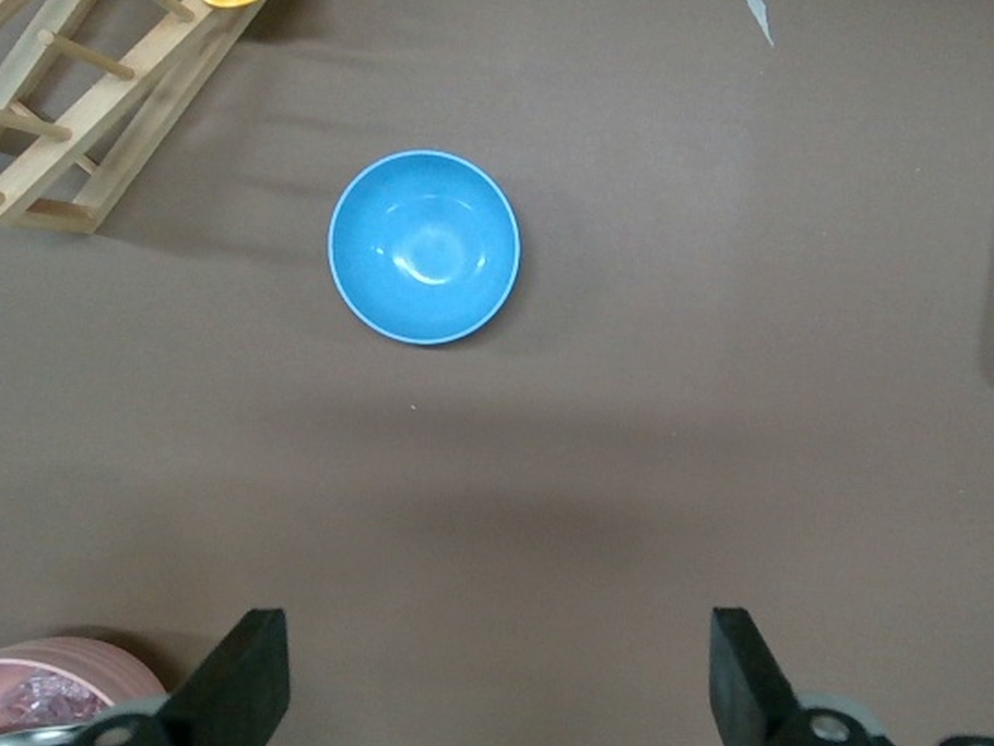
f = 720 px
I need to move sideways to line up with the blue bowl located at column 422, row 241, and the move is 83 millimetres to the left.
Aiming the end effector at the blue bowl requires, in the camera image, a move up.
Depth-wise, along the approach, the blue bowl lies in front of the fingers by 387 millimetres.
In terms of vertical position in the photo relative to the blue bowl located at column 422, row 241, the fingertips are further down.
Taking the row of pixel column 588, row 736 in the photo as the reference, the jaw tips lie above it.
